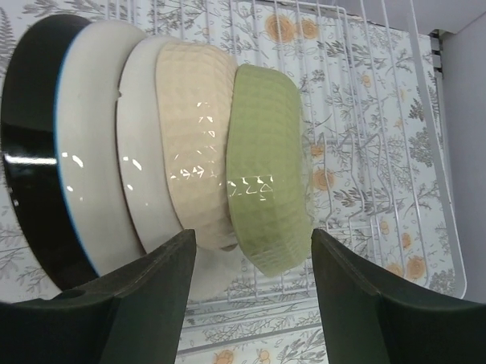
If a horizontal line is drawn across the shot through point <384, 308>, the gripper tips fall above it.
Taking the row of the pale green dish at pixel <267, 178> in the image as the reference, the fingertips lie below it.
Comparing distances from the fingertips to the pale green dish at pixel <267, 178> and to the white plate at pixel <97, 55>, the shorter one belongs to the pale green dish.
